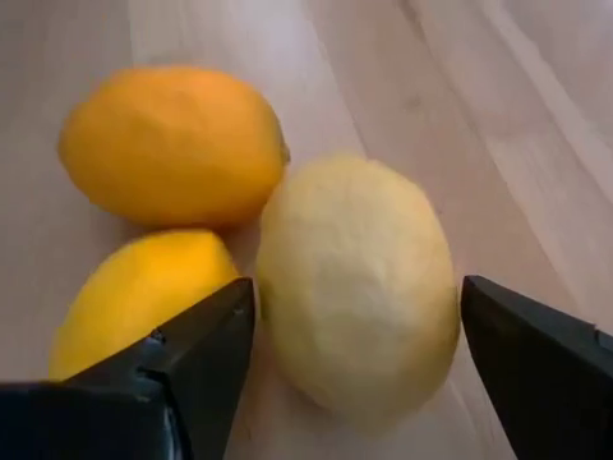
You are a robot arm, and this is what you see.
Along the camera's viewing axis, the surface at (379, 369) is 0.093 meters out.
From the look of it, the surface at (17, 380) is 0.142 meters from the camera.
The scene depth at the surface at (303, 222) is 0.103 meters.
Measured in 3D, the distance from the surface at (502, 208) to the surface at (30, 406) is 0.156 meters.
The distance from the camera to the surface at (30, 406) is 0.036 meters.
